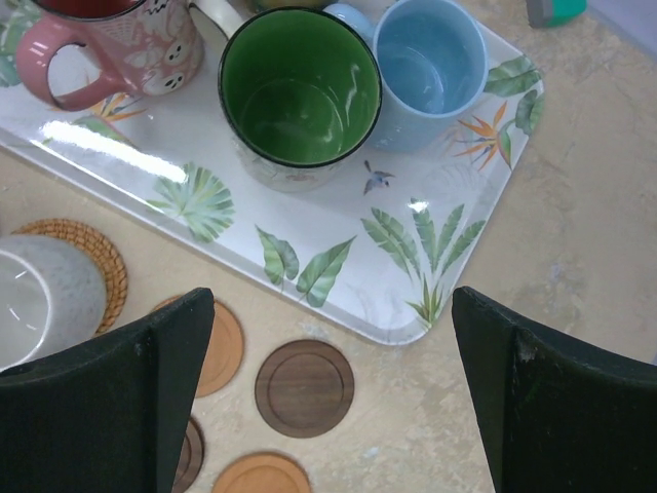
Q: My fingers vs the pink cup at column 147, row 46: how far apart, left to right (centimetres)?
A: 12.0 cm to the left, more or less.
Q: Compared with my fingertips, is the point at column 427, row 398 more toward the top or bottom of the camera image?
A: The point at column 427, row 398 is nearer the bottom of the camera image than the fingertips.
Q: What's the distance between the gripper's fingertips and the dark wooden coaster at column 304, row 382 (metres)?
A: I estimate 0.239 m.
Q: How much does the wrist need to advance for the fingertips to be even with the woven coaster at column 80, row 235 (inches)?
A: 5.4 in more.
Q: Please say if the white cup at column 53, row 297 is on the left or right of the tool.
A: The answer is left.
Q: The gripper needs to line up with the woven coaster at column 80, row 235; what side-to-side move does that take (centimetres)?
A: Something like 21.1 cm to the left.
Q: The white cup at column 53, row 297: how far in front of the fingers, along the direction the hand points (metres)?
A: 0.053 m from the fingertips.
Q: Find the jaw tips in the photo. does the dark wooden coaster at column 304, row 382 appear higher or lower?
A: In the photo, the dark wooden coaster at column 304, row 382 appears lower than the jaw tips.
